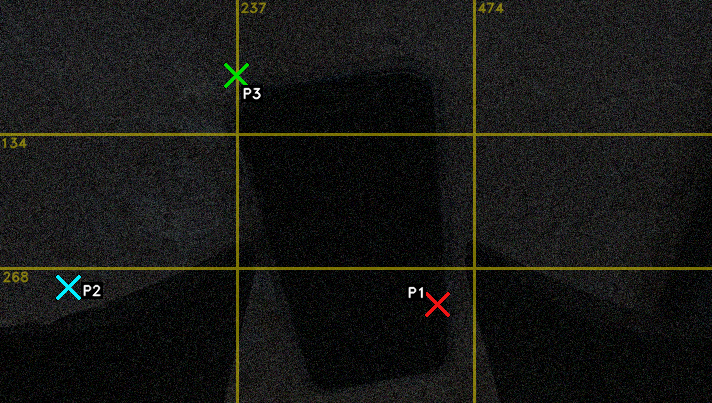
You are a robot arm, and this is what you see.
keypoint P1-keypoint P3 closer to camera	Keypoint P3
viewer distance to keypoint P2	15 cm
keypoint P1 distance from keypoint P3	13 cm
